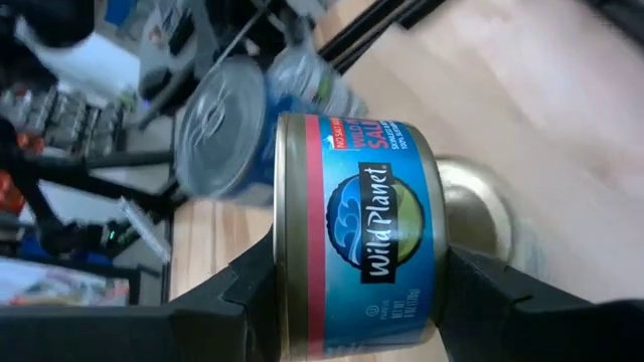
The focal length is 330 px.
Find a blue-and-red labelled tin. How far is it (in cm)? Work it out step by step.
Location: (360, 237)
Edge pixels: (275, 237), (445, 237)
Apparent span = 445 - 275 = 170 px
Physical span ≈ 4.4 cm
Depth = focal length · physical span / apparent span = 330 · 4.4 / 170 = 8.5 cm
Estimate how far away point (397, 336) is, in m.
0.09
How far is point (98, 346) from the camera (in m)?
0.04
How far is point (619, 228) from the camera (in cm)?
20.8
